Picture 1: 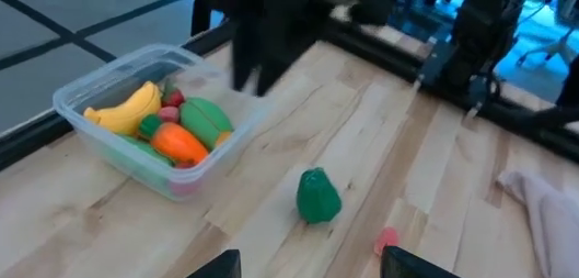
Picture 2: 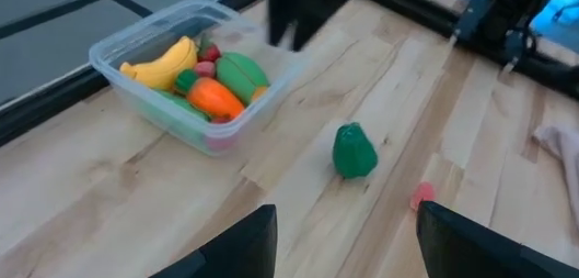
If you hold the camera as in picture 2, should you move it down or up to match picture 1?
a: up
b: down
a: up
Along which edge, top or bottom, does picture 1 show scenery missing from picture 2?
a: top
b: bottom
a: top
